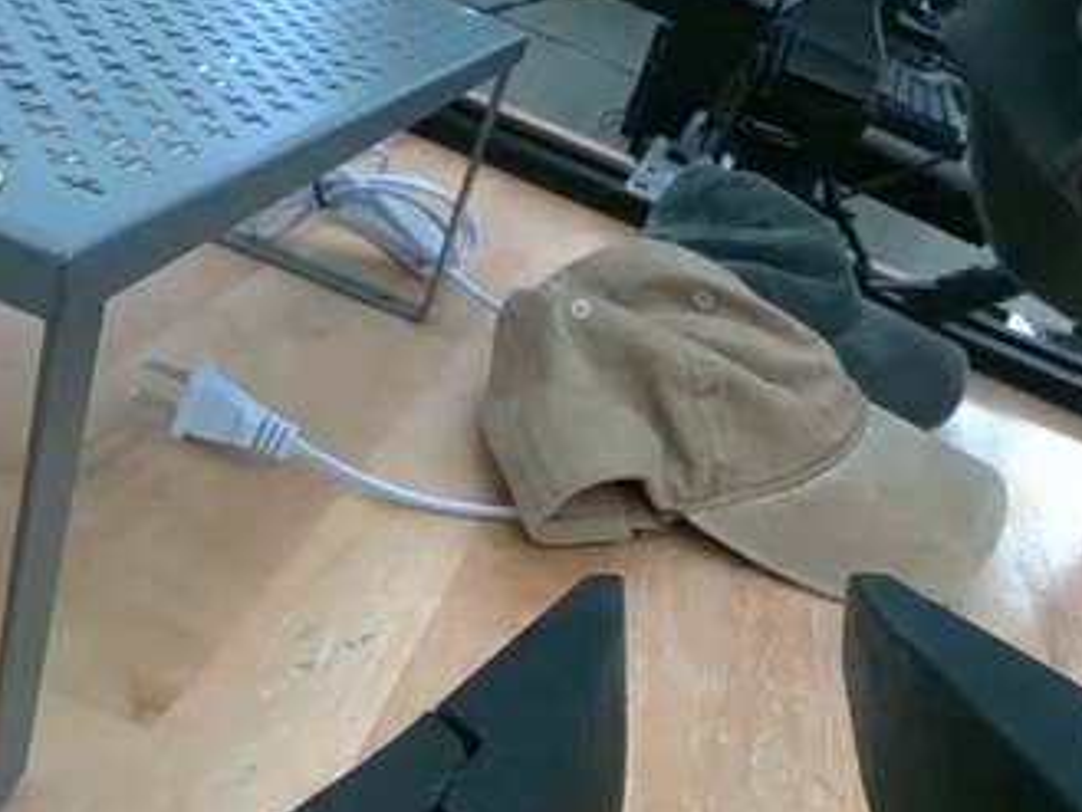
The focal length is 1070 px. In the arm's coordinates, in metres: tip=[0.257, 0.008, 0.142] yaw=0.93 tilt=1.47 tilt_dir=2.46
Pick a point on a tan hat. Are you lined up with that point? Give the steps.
Tan hat: pixel (672, 409)
Where the gripper would land if lowered straight down: below the image
Error right in the image ≈ 0.037 m
Error up in the image ≈ 0.255 m
Image right, in the arm's axes = (cos(yaw), sin(yaw)) = (cos(0.93), sin(0.93)) = (0.598, 0.802)
Image up, in the arm's axes = (-sin(yaw), cos(yaw)) = (-0.802, 0.598)
Move = error right × image right + error up × image up = 0.037 × (0.598, 0.802) + 0.255 × (-0.802, 0.598) = (-0.182, 0.182) m
Goal = tip + move = (0.257, 0.008) + (-0.182, 0.182) = (0.075, 0.190) m
Length of the move = √((-0.182)² + 0.182²) = 0.257 m
Lined up (within 0.02 m)? 0.257 ≥ 0.02, so no
